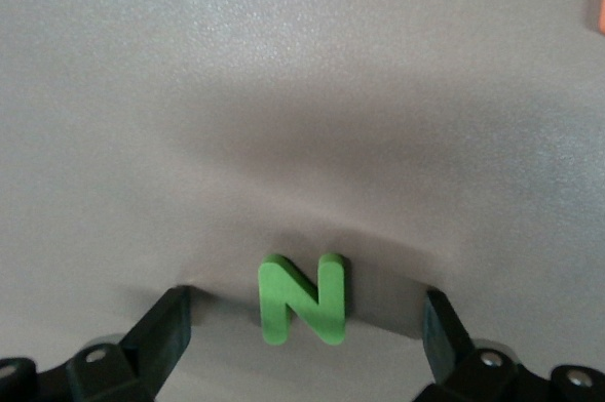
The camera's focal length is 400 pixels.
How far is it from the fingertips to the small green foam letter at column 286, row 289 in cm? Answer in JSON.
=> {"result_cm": 3.4}
